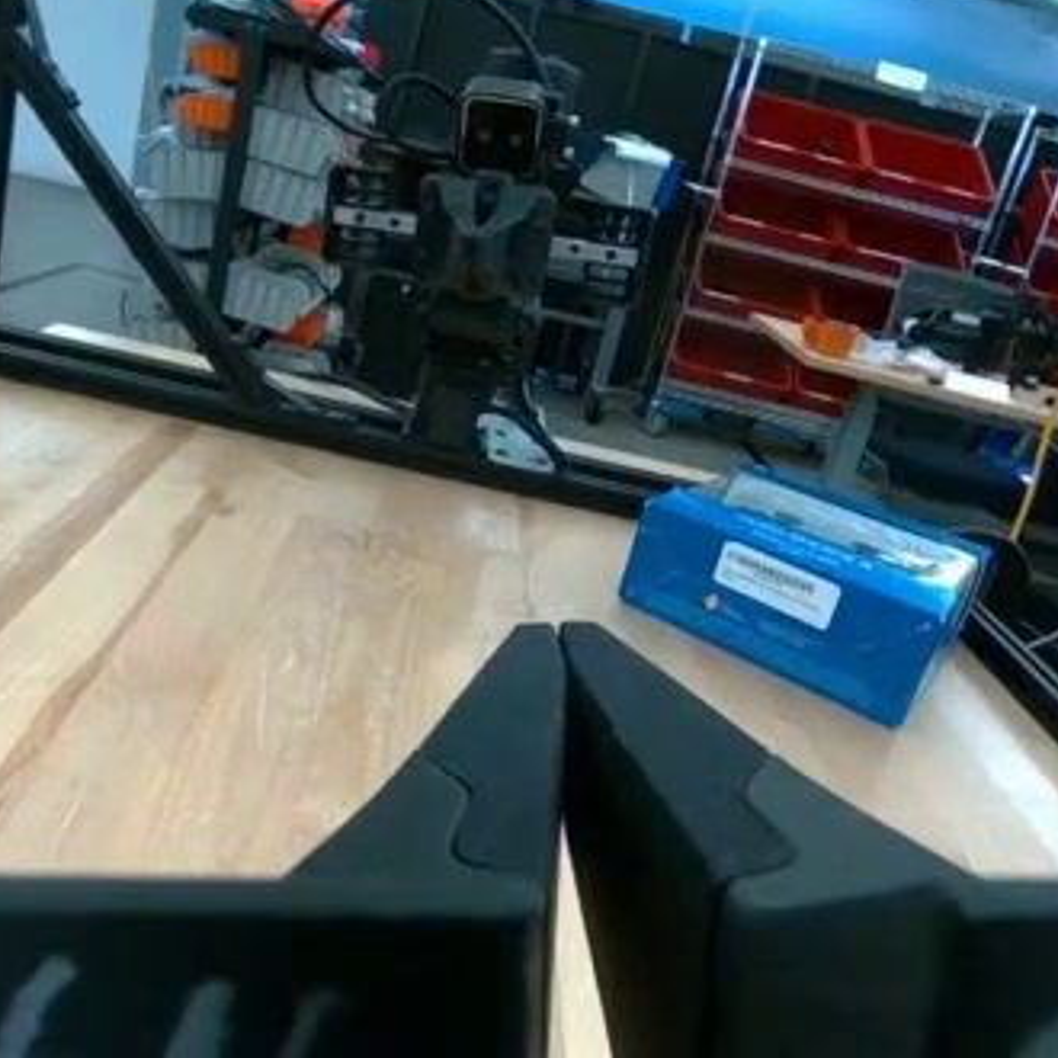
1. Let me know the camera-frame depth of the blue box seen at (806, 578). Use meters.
0.540
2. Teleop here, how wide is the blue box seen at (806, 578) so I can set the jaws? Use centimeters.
16.7
